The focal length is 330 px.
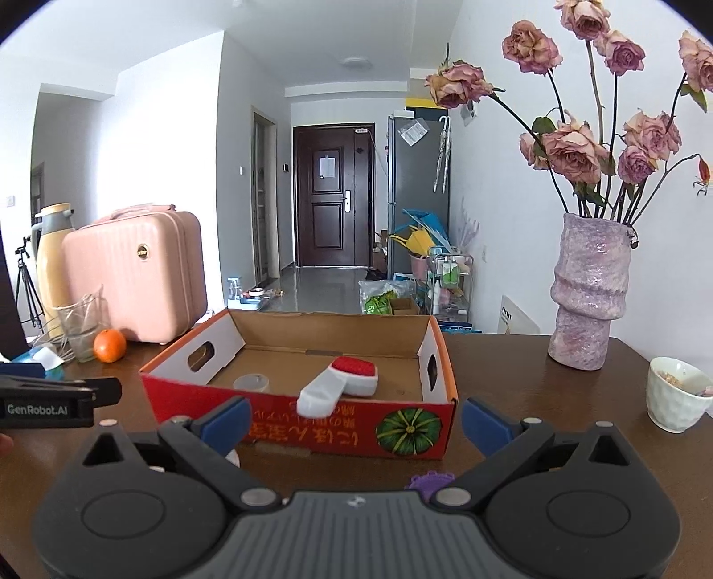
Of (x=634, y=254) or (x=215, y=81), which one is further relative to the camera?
(x=215, y=81)

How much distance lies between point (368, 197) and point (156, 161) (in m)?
2.897

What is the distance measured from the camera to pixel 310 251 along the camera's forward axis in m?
4.790

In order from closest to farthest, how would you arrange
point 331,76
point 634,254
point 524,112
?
point 634,254 → point 524,112 → point 331,76

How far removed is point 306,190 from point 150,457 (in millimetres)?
4863

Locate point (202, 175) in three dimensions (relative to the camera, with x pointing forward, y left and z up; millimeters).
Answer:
(2403, 1313, 1244)

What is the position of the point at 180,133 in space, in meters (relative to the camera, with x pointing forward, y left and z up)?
(2.263, 1.559, 1.660)

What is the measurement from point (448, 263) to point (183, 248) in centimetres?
156.8

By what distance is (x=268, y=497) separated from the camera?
0.056 metres

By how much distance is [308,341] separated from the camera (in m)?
0.512

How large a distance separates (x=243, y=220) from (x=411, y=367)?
10.215 ft

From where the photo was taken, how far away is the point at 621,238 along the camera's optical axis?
35.5 centimetres

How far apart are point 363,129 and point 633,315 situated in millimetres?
4495

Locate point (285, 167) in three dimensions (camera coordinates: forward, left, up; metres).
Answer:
(4.108, 0.979, 2.113)

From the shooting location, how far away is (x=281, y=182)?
402.2 cm

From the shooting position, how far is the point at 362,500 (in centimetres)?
5.5

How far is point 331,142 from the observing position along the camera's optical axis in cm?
420.6

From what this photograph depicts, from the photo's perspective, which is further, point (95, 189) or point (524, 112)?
point (95, 189)

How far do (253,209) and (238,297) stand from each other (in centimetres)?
109.6

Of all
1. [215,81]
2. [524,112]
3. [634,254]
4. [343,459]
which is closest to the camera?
[343,459]

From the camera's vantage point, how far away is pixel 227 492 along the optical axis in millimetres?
56

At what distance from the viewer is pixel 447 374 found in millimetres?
316
